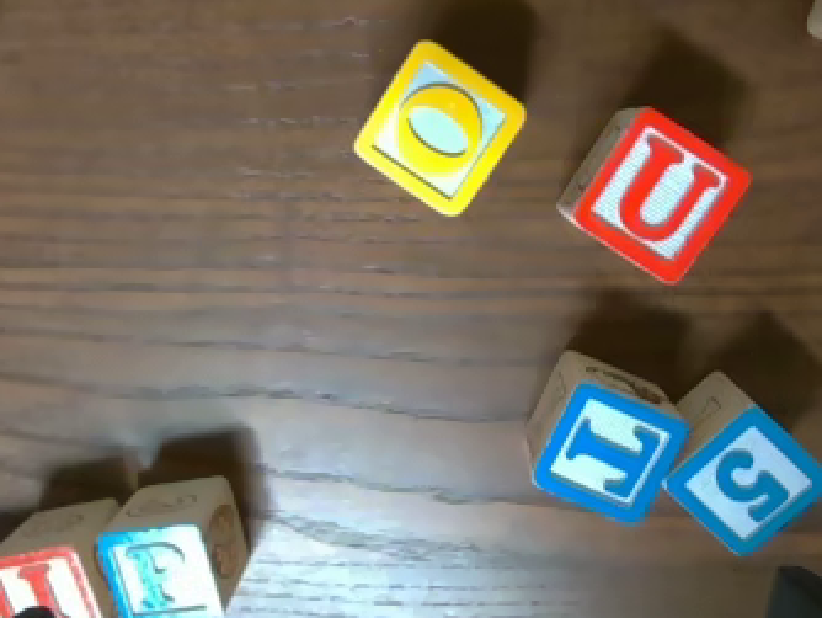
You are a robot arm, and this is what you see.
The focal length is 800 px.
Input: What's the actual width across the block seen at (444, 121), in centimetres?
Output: 3.0
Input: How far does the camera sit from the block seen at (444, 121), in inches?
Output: 7.1
